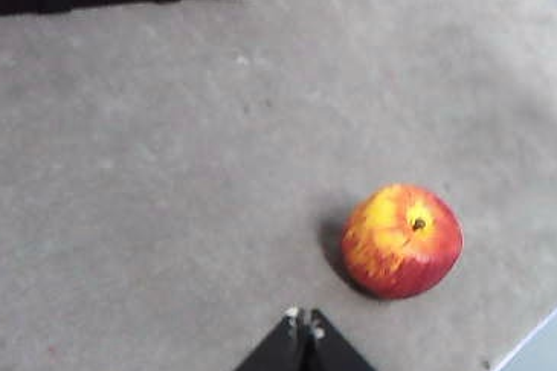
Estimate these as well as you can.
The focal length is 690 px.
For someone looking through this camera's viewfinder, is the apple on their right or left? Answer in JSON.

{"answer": "right"}

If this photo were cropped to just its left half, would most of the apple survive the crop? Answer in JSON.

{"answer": "no"}

